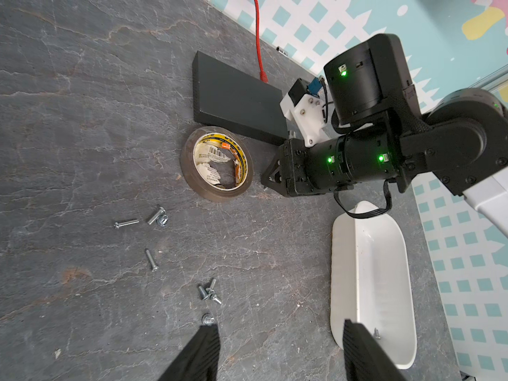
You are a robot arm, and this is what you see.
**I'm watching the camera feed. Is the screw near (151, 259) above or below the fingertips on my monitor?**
Above

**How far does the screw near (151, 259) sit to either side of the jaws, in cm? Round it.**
Left: 14 cm

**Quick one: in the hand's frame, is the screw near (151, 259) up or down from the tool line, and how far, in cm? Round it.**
Down: 8 cm

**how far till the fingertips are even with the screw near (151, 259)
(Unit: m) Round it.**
Roughly 0.14 m

